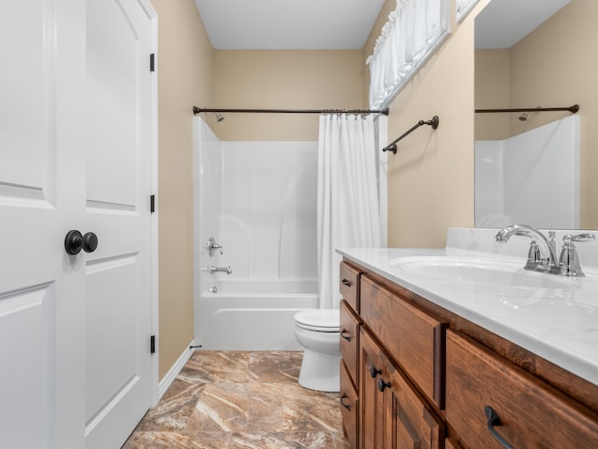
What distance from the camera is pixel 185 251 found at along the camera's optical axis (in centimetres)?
224

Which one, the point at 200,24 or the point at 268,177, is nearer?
the point at 200,24

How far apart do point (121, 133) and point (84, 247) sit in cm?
70

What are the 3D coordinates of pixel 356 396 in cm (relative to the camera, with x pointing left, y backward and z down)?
(-20, -115, 61)

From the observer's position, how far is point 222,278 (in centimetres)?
319

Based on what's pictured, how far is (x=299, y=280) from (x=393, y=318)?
254 centimetres

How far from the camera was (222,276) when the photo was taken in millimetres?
3196

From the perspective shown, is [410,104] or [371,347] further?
[410,104]

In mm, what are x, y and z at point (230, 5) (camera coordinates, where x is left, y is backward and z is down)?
(545, -2583, -1745)

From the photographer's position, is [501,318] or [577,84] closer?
[501,318]

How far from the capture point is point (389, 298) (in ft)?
2.72

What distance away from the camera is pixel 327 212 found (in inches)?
97.9

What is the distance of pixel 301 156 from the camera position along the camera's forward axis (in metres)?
3.34

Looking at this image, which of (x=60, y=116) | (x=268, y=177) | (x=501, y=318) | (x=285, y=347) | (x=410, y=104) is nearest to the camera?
(x=501, y=318)

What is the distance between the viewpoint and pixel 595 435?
283mm

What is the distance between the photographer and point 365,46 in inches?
125

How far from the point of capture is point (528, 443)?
1.19 feet

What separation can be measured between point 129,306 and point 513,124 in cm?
169

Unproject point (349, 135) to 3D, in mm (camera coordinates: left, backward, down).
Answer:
(-387, -2477, -677)

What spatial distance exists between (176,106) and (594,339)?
7.30 ft

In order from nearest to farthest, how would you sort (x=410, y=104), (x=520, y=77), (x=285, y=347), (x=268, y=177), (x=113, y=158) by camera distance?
(x=520, y=77) → (x=113, y=158) → (x=410, y=104) → (x=285, y=347) → (x=268, y=177)

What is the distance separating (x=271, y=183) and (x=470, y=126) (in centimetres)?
222

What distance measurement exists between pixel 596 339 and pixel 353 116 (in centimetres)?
235
